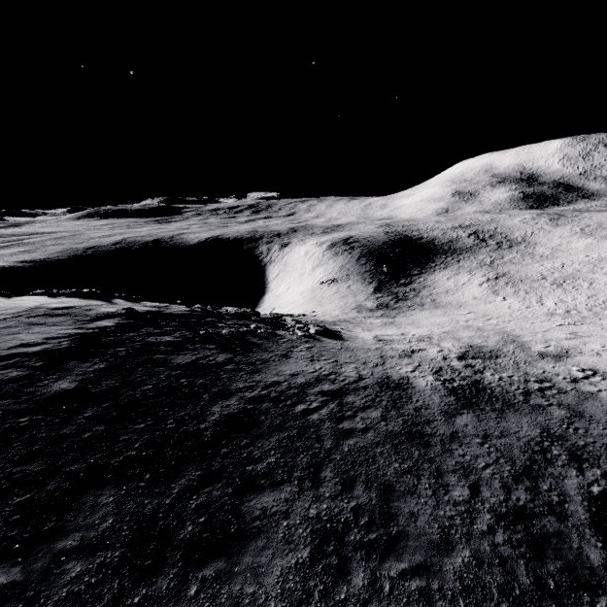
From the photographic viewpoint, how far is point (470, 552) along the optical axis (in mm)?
7959

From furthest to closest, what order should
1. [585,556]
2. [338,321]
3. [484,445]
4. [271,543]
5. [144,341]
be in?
[338,321] → [144,341] → [484,445] → [585,556] → [271,543]

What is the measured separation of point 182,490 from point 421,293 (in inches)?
2121

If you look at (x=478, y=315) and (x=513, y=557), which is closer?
(x=513, y=557)

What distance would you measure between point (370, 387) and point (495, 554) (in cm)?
780

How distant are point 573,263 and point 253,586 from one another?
70987mm

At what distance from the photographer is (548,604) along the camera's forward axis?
704 cm

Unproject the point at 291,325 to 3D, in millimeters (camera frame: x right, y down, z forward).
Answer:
(-919, 1790, 24577)

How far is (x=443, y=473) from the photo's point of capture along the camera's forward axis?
10383mm

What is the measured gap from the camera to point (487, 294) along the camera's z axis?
2008 inches

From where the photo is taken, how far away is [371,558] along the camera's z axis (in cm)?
749

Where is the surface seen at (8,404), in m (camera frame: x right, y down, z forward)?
(-9.95, 3.42, 10.57)

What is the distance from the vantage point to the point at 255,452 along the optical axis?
1014 cm

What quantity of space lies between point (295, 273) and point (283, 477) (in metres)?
71.2

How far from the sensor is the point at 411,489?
957 centimetres

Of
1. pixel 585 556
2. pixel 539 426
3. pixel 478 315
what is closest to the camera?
pixel 585 556

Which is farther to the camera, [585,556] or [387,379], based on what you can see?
[387,379]

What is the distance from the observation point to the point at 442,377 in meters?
17.5

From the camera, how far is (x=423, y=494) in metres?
9.46

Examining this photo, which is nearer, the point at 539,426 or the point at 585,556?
the point at 585,556

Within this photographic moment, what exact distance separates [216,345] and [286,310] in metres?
45.5

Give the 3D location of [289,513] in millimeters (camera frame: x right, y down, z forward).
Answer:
(-361, 5598, 8305)

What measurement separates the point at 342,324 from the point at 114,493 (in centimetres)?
2649
